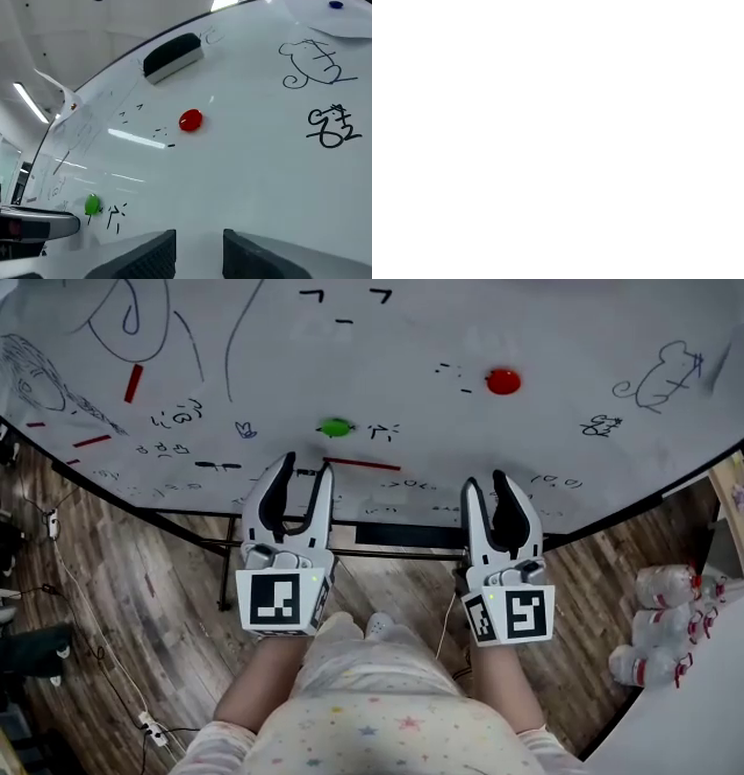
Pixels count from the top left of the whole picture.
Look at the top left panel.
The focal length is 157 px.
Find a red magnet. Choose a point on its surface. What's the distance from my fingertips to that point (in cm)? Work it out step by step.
Where the fingertips would meet: pixel (191, 226), depth ≈ 10.7 cm
Red magnet: pixel (191, 119), depth ≈ 17.8 cm
Forward = object depth - fingertip depth = 17.8 - 10.7 = 7.1 cm
Right of the fingertips ≈ -0.5 cm
Down from the fingertips ≈ -8.9 cm
Distance = √(forward² + right² + down²) = √(7.1² + (-0.5)² + (-8.9)²) = 11.4 cm
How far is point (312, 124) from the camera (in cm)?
12.7
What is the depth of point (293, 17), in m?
0.216
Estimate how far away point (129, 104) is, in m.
0.277
